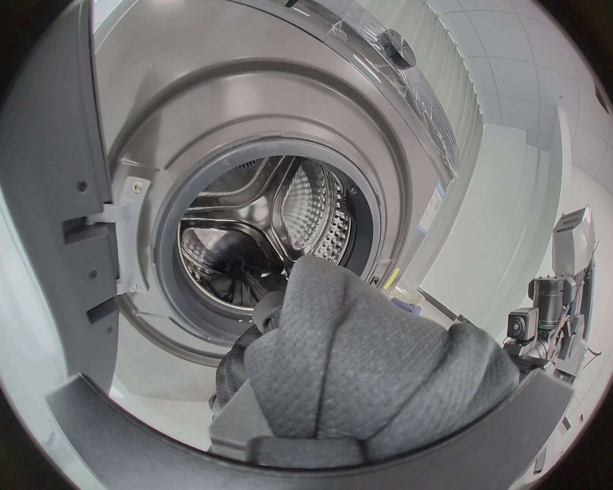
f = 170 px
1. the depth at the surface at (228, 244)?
46.1 centimeters
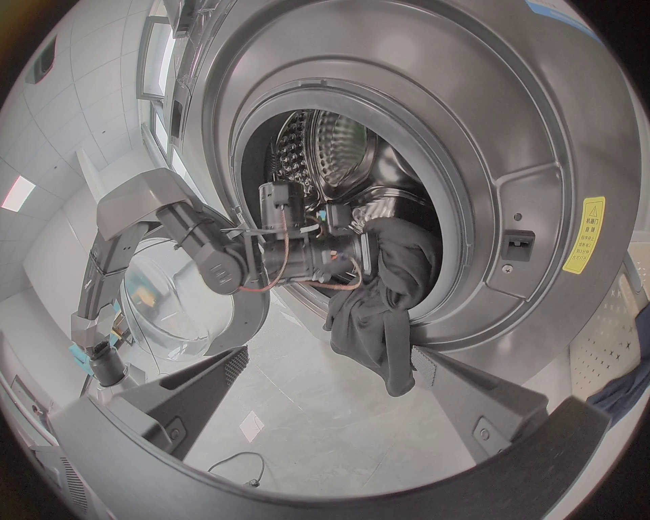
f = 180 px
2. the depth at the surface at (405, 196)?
38.7 centimeters
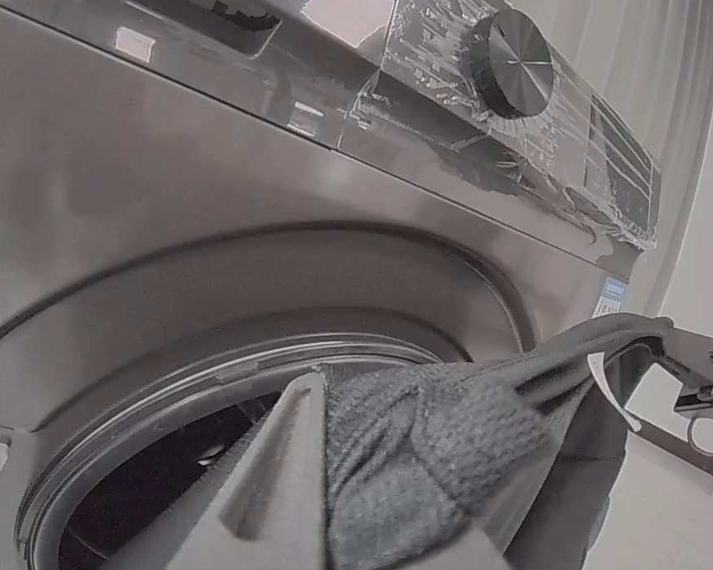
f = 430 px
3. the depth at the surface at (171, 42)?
12.3 centimeters
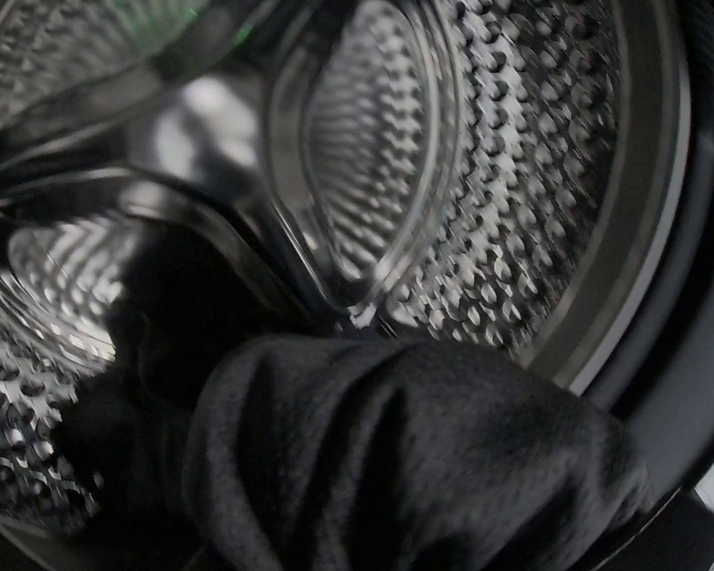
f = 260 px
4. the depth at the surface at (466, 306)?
27.0 centimeters
